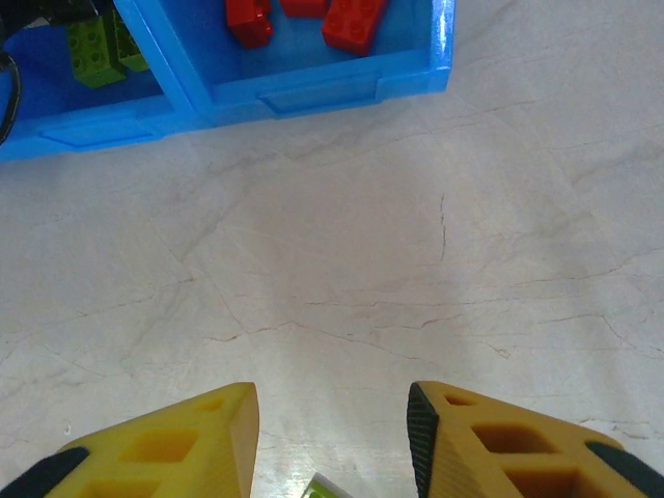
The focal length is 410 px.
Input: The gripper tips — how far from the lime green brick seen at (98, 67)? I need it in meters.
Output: 0.316 meters.
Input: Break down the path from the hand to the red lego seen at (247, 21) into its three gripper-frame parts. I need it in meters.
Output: Left by 0.055 meters, up by 0.090 meters, forward by 0.236 meters.
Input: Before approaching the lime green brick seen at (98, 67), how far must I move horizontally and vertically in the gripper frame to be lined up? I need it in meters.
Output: Left by 0.172 meters, up by 0.062 meters.
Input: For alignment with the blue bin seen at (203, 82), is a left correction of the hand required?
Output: Yes.
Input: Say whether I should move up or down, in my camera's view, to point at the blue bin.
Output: Up.
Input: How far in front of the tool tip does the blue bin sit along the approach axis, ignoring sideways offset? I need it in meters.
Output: 0.183 meters.
